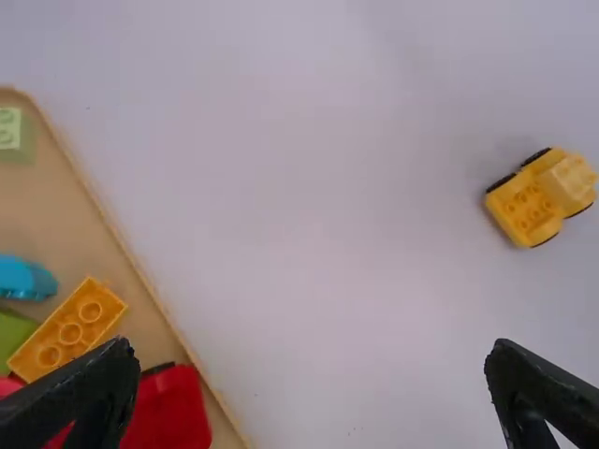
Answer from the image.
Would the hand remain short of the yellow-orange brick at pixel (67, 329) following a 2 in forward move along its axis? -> yes
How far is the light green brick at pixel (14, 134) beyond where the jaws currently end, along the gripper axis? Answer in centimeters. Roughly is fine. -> I'd say 18 cm.
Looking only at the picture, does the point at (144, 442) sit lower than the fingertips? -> Yes.
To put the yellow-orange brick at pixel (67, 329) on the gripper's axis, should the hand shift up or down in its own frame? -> Shift down.
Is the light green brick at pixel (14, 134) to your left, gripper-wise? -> yes
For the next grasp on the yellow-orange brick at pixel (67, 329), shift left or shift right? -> Left, no doubt.
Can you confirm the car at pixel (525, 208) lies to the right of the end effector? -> yes
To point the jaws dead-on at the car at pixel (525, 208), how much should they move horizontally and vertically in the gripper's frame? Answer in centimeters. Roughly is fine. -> The alignment correction needed for the car at pixel (525, 208) in the gripper's own frame is 18 cm to the right and 5 cm down.
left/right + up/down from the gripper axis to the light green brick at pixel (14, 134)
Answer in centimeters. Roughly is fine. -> The gripper should go 20 cm to the left and 2 cm up.
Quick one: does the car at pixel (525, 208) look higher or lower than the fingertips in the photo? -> The car at pixel (525, 208) is higher in the photo.
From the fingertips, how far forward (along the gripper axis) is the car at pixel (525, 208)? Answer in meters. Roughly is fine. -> About 0.21 m along the axis.
